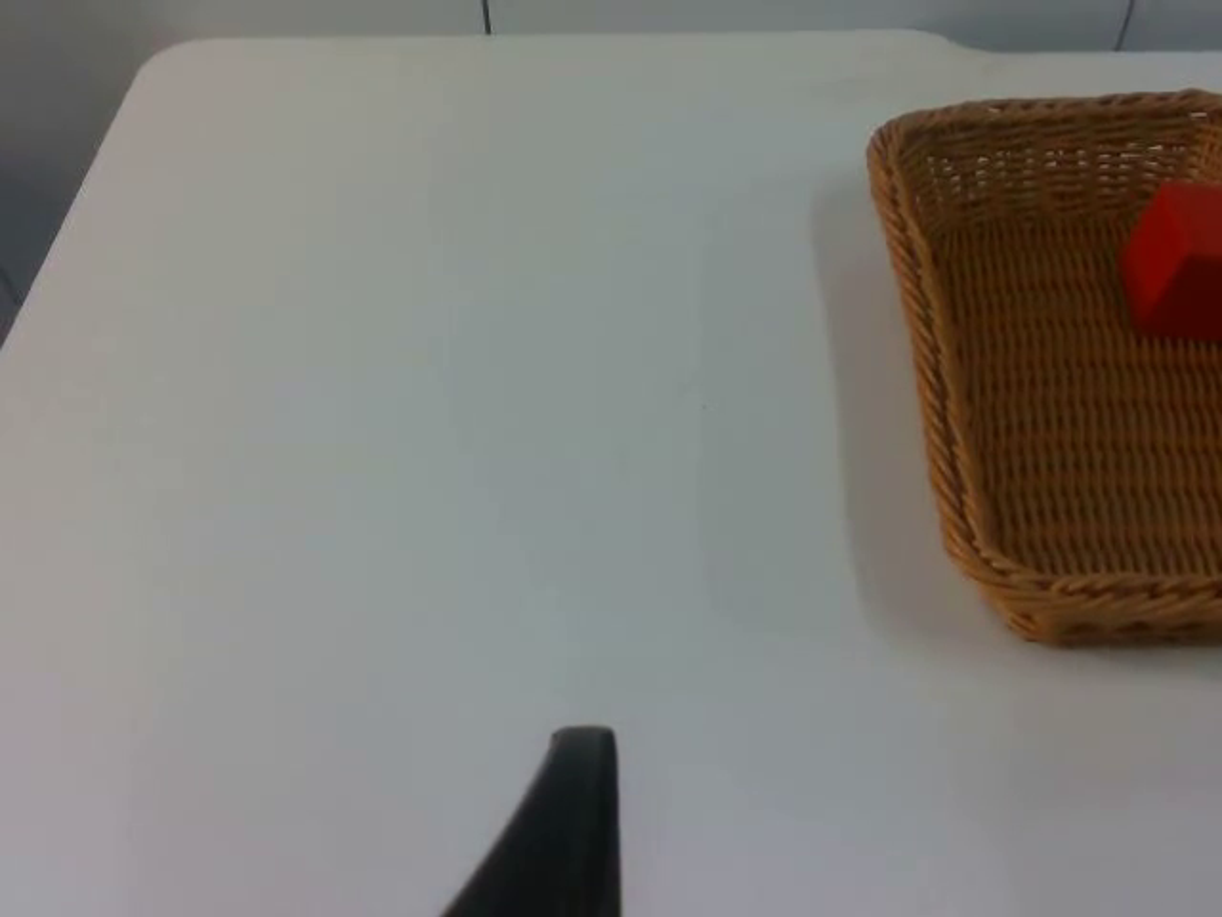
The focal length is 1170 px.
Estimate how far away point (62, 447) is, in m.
0.532
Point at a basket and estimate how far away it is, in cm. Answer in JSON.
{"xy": [921, 344], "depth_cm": 48.9}
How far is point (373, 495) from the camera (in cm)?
51.1
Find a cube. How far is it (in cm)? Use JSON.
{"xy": [1179, 258], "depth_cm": 51.8}
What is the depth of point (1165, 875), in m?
0.399
